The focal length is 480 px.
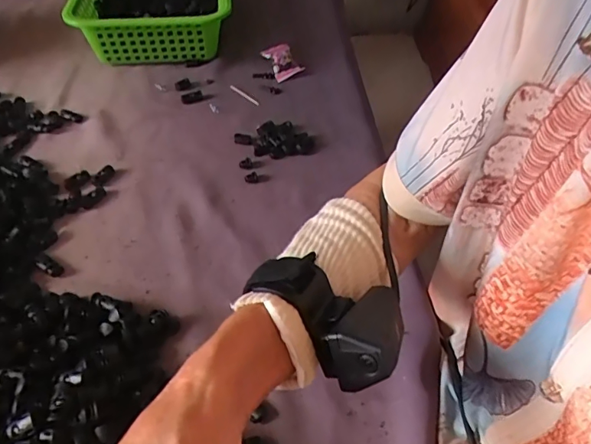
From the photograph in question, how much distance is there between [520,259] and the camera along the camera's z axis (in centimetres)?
25.2

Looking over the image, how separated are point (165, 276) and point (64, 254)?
10.2cm

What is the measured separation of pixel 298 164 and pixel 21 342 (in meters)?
0.328

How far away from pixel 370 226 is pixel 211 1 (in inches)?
24.19

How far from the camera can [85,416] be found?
12.18 inches

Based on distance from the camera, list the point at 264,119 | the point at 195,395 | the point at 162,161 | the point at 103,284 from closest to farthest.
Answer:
the point at 195,395, the point at 103,284, the point at 162,161, the point at 264,119

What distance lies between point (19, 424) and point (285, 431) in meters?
0.174

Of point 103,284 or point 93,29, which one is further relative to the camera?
point 93,29

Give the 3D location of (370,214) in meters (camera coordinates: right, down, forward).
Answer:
(0.051, -0.005, 0.328)

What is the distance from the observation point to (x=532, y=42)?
0.227 metres

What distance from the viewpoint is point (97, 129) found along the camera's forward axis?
589 millimetres

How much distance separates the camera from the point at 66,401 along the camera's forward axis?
309mm

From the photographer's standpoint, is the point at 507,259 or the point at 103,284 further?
the point at 103,284

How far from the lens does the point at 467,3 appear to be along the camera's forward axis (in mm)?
1599

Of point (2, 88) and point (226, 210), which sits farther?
point (2, 88)

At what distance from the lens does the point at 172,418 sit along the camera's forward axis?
0.628 feet

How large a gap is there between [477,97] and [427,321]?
0.682ft

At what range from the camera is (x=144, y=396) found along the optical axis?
0.343 meters

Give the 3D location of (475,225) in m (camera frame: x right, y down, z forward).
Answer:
(0.117, 0.002, 0.309)

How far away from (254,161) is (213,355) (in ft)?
1.172

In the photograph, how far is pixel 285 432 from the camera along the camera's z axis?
13.58 inches

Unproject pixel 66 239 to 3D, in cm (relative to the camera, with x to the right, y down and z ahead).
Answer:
(-22.4, 1.8, 46.4)

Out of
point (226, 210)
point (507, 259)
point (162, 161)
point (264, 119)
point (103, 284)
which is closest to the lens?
point (507, 259)
